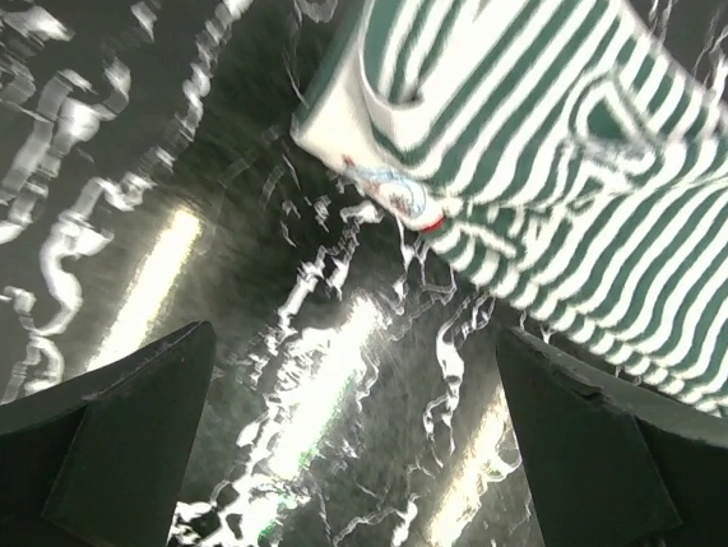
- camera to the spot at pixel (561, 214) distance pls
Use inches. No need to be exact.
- 11 inches
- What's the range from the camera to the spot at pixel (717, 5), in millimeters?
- 325 millimeters
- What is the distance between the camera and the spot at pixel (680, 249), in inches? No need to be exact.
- 12 inches
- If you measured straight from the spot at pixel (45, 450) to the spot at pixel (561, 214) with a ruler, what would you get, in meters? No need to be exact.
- 0.28 meters
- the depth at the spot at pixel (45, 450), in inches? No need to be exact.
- 3 inches
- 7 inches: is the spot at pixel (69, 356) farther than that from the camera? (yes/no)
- Yes
